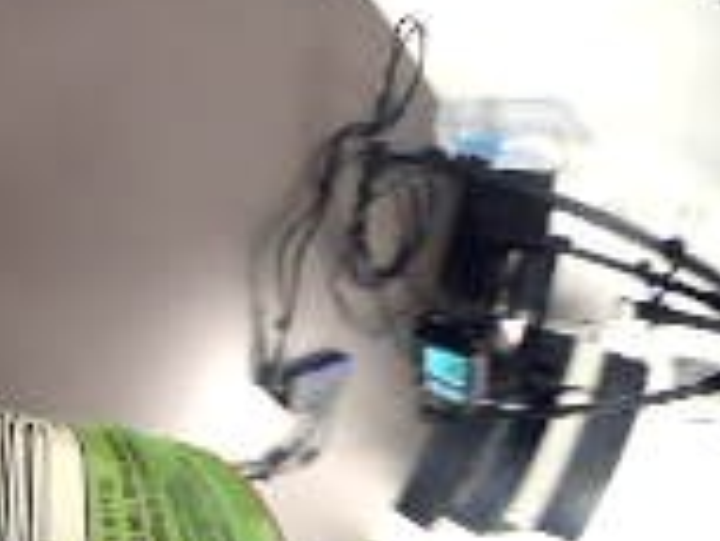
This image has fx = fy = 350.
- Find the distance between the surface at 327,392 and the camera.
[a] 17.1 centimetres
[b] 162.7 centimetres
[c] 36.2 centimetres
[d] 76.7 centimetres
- [c] 36.2 centimetres
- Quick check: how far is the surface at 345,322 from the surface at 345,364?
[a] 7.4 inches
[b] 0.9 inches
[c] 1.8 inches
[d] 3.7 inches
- [c] 1.8 inches
